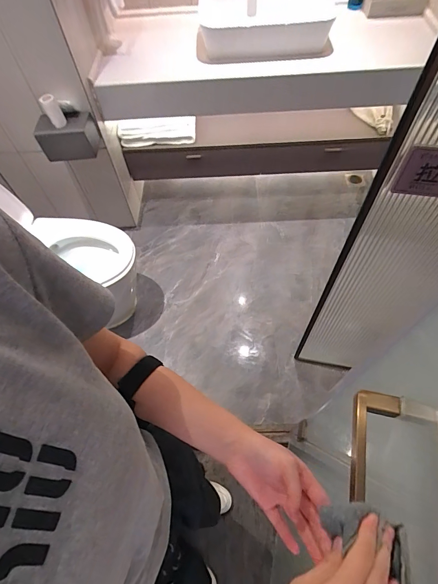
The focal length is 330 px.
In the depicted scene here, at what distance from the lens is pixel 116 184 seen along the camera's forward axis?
1.681 meters

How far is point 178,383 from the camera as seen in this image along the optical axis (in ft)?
1.350

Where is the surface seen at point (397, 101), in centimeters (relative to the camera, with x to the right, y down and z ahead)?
(79.2, -84.5, 144.1)

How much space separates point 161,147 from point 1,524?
74.82 inches

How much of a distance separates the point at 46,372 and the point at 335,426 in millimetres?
1373

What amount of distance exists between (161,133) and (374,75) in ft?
3.351

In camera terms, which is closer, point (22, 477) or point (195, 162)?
point (22, 477)

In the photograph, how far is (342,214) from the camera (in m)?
2.049

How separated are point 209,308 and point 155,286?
320 mm

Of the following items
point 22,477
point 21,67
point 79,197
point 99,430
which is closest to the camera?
point 22,477

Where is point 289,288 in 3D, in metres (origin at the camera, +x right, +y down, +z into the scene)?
(0.382, -0.017, 1.767)

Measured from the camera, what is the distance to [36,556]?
176 millimetres

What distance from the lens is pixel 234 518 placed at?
46.22 inches

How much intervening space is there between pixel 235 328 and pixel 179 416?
3.974 feet

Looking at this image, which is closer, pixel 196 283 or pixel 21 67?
pixel 21 67

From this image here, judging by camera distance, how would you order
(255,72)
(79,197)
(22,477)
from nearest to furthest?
(22,477)
(255,72)
(79,197)

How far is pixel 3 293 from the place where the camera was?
0.199 m

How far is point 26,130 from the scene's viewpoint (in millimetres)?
1359

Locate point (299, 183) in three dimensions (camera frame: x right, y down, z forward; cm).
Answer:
(50.2, -67.1, 201.7)

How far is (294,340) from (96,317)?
1322mm

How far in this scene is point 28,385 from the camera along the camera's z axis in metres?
0.194

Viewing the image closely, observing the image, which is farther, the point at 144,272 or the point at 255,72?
the point at 144,272

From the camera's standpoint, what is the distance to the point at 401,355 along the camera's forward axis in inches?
56.74
